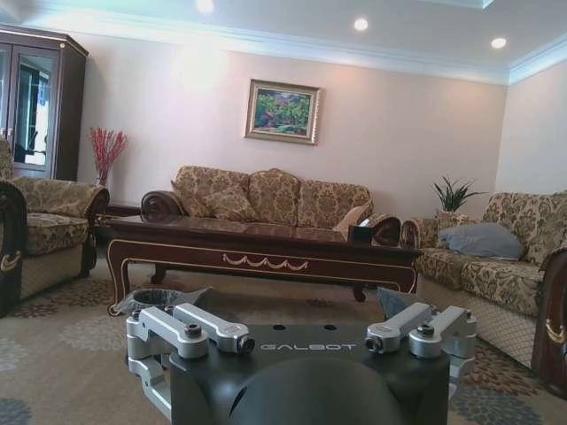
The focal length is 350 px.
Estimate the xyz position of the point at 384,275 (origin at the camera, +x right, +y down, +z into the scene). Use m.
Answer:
(0.573, 0.332, 1.890)

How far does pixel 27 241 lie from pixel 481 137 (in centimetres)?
439.5

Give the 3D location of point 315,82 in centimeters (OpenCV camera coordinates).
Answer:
(41.1, -148.1, 386.6)

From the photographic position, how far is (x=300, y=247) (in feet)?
6.060

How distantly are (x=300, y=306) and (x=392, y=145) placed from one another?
2434 millimetres

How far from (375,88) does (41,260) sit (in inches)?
139.72

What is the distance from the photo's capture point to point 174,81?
378.2cm

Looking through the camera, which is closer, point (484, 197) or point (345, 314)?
point (345, 314)

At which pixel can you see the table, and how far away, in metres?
(267, 251), 1.847 metres

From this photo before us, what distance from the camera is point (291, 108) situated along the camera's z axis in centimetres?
385.6

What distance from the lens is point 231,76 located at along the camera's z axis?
381.2 cm

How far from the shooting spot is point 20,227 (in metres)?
1.686

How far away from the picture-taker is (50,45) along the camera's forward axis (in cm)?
328.2

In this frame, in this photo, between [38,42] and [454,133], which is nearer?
[38,42]

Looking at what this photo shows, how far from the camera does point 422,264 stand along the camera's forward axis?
8.197 feet

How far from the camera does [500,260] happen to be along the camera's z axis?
2180 millimetres

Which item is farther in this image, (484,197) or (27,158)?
(484,197)

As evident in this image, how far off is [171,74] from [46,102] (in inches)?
49.48
